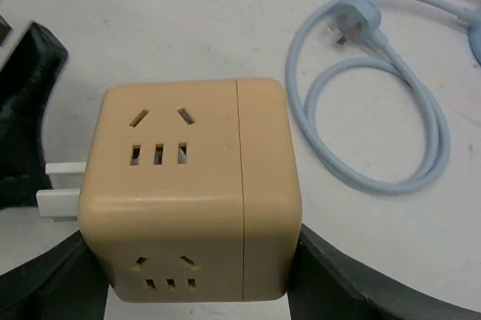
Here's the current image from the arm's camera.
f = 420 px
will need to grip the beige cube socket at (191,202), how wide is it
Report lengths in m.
0.055 meters.
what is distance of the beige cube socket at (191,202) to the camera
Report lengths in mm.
102 millimeters.
